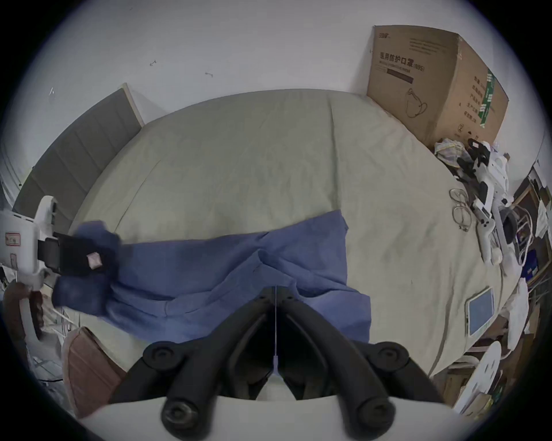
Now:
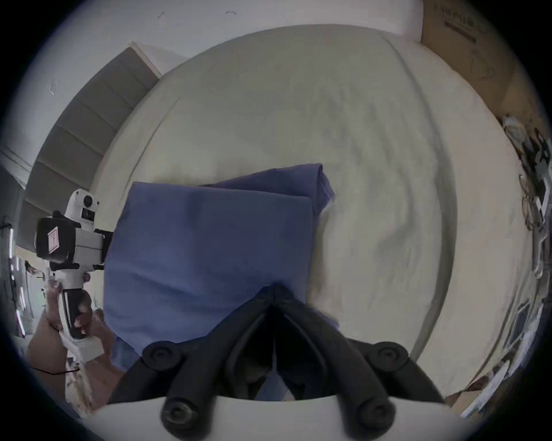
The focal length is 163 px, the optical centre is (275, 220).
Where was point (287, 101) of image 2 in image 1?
[232, 179]
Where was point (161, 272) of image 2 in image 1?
[148, 289]
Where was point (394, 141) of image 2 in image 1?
[296, 202]
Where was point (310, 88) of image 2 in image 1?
[249, 167]
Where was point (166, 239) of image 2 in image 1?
[153, 267]
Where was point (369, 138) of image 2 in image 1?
[278, 203]
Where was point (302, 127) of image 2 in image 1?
[238, 199]
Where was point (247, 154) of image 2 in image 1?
[205, 217]
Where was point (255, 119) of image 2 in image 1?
[211, 192]
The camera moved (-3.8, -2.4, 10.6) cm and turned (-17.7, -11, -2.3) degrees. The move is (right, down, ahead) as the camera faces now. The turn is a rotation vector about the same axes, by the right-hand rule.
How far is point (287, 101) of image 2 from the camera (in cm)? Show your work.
Same point in image 1: (232, 179)
Lens distortion: too large to triangulate
Depth ≈ 17.3 cm
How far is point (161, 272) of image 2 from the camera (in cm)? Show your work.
Same point in image 1: (148, 289)
Lens distortion: too large to triangulate
Depth ≈ 14.7 cm
